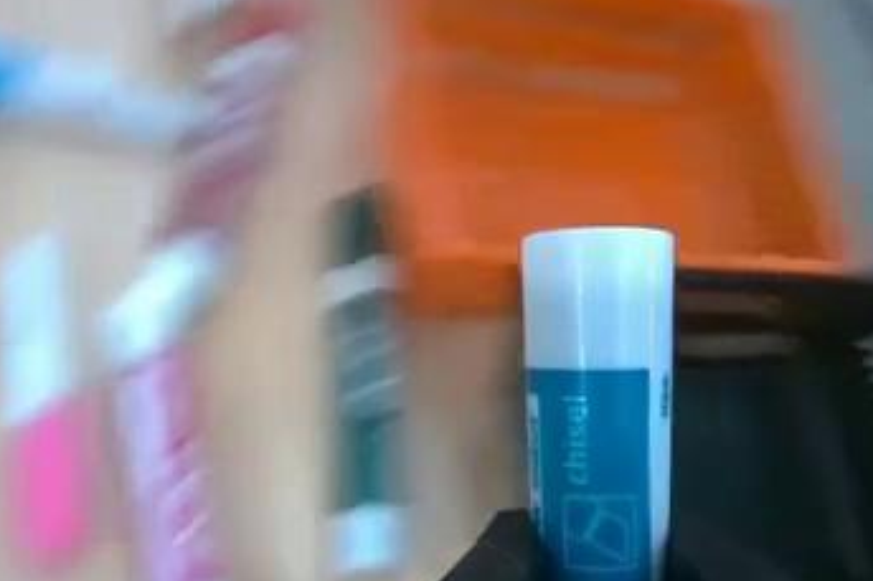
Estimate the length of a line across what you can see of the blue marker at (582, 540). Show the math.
Physical span ≈ 1.4 cm
Edge pixels: (536, 540), (666, 540)
Span in the image = 666 − 536 = 130 px
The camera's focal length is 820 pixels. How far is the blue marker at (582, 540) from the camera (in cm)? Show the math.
Depth = focal length × physical span ÷ span in the image = 820 × 1.4 ÷ 130 = 8.8 cm
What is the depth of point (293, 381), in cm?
24.7
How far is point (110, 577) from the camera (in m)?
0.211
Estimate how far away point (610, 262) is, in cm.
8.6
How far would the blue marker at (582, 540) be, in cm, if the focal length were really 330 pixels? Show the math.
Depth = focal length × physical span ÷ span in the image = 330 × 1.4 ÷ 130 = 3.6 cm
